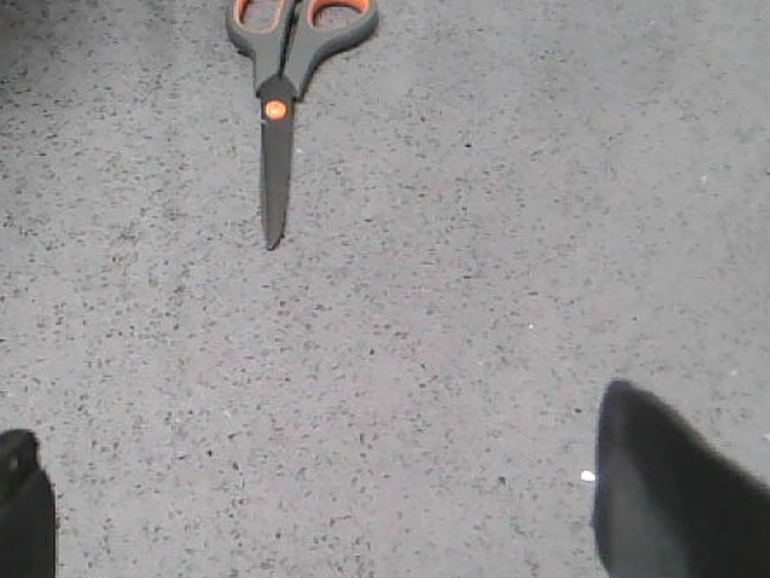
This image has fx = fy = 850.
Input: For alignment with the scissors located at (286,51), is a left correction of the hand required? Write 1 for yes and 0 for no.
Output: 1
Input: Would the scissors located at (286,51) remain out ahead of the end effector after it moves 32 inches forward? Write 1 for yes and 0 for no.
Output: 0
